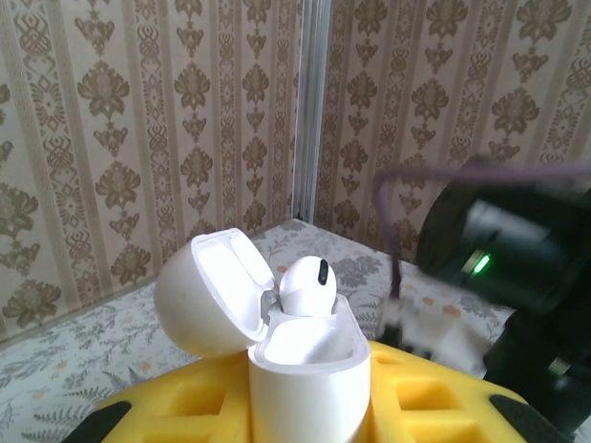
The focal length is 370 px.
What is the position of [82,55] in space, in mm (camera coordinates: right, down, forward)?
(-268, -209, 469)

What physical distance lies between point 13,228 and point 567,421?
1.898ft

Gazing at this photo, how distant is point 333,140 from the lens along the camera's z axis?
81.6cm

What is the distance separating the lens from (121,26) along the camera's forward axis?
493 mm

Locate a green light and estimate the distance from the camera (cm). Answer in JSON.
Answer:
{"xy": [482, 263], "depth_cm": 17.2}

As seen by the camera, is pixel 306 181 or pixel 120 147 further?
pixel 306 181

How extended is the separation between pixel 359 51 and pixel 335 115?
0.440ft

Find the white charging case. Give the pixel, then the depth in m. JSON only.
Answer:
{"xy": [307, 375], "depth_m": 0.056}

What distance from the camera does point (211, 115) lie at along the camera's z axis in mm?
646

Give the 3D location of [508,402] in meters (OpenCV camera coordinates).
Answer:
(0.036, 0.030, 0.061)

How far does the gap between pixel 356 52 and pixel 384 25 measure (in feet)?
0.23

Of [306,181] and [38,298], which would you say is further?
[306,181]

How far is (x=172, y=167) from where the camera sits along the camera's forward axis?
619mm

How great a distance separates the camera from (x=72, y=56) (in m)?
0.46

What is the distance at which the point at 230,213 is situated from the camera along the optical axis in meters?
0.76

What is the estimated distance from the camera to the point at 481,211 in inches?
6.72

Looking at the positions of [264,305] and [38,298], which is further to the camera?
[38,298]

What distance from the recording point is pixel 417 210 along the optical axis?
73.4 centimetres

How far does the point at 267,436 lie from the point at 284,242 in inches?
27.56
